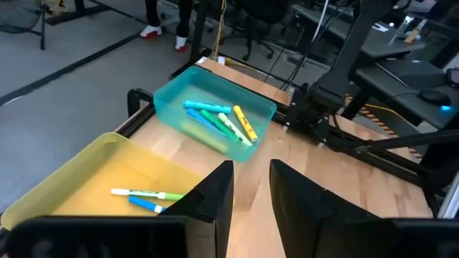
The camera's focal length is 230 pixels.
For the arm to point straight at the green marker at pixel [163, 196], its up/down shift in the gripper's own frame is 19.2 centimetres down.
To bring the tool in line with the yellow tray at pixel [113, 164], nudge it left.
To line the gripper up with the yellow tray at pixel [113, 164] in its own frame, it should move 23.4 centimetres left and 15.3 centimetres down.
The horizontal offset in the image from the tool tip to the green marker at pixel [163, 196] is 13.2 centimetres left.
